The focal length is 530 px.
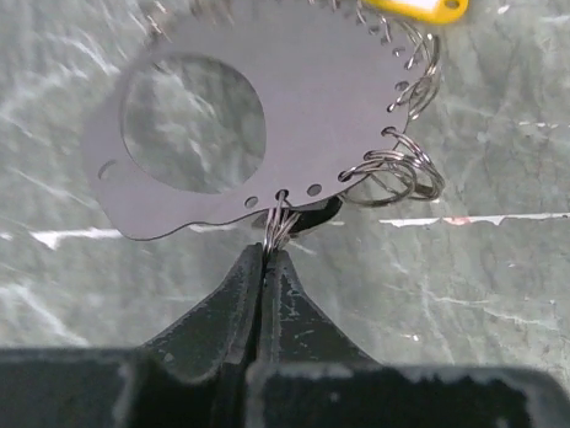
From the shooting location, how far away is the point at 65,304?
31.0 cm

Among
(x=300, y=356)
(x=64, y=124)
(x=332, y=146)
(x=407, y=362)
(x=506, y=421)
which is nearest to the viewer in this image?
(x=506, y=421)

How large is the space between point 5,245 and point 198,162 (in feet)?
0.491

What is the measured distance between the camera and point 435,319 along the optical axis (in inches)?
8.76

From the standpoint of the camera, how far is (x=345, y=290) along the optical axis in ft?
0.781

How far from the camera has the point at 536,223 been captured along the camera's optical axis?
0.675 feet

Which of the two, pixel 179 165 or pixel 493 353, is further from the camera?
pixel 179 165

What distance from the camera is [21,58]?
0.324 meters

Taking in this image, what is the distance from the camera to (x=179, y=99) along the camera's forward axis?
27.4 centimetres

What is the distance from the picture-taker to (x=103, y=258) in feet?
0.975

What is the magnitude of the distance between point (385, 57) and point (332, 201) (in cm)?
5.2

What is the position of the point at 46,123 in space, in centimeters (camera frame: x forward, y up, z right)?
(31.5, 5.4, -14.3)

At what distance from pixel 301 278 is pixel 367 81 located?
10.9cm

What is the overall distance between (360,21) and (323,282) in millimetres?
115

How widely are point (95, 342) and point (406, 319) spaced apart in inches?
6.93

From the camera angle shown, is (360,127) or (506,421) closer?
(506,421)

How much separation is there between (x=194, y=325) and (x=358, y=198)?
154 mm

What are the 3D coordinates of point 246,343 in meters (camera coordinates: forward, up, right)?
(0.082, -0.020, -0.006)

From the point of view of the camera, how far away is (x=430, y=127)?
0.222 m

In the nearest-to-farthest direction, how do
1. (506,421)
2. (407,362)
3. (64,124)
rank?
(506,421) → (407,362) → (64,124)

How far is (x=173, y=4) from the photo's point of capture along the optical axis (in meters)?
0.275

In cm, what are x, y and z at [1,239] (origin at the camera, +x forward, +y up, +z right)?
(33.2, -1.6, -17.6)

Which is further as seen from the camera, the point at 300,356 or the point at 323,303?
the point at 323,303
